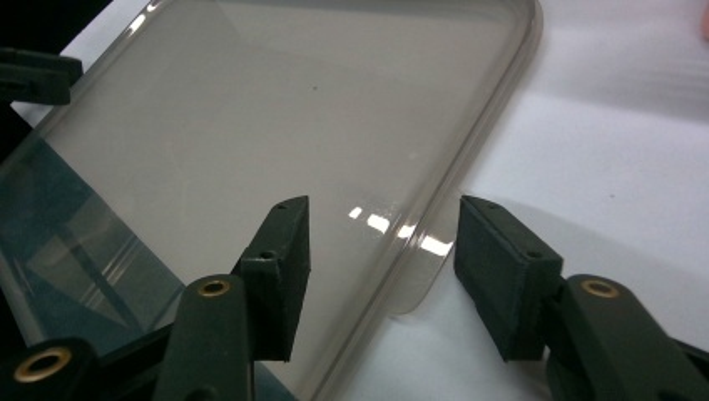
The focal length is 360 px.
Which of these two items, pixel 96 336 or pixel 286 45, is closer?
pixel 96 336

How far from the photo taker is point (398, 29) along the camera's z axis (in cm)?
17.0

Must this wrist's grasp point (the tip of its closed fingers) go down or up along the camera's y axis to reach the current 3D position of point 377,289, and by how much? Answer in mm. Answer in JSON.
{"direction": "down", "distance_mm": 22}

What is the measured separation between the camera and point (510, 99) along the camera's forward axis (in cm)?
12.8

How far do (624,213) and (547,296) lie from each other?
0.053 meters

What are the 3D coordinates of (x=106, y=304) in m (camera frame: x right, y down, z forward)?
(-0.106, 0.045, 0.155)

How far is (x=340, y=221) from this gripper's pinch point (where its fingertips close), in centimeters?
2.4

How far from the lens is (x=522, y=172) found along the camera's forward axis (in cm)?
11.4

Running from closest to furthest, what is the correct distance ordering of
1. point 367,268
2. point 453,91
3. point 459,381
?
point 459,381
point 367,268
point 453,91

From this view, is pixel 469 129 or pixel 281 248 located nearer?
pixel 281 248

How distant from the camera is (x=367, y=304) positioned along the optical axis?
11.3 cm

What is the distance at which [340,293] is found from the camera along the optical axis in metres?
0.118

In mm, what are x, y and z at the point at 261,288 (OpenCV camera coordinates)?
(-18, 17, 70)

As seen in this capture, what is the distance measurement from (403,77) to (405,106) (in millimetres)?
16

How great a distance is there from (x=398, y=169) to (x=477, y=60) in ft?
0.179

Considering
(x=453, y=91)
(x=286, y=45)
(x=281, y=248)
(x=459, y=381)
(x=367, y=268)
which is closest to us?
(x=281, y=248)

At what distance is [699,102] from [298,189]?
0.428ft

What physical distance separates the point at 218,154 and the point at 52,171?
0.150 meters

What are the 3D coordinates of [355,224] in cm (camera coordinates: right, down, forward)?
(0.1, 0.9, 12.8)

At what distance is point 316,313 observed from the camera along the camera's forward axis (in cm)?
11.8

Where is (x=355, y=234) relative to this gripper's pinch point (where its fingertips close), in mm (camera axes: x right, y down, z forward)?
(-8, 5, 14)

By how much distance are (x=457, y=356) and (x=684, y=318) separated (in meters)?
0.052

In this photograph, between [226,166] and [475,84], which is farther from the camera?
[226,166]

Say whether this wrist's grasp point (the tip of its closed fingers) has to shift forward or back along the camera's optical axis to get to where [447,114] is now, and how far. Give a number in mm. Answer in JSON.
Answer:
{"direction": "forward", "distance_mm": 23}

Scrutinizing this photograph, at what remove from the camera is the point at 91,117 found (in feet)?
0.843

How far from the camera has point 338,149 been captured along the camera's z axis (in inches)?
5.84

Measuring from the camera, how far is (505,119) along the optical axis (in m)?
0.125
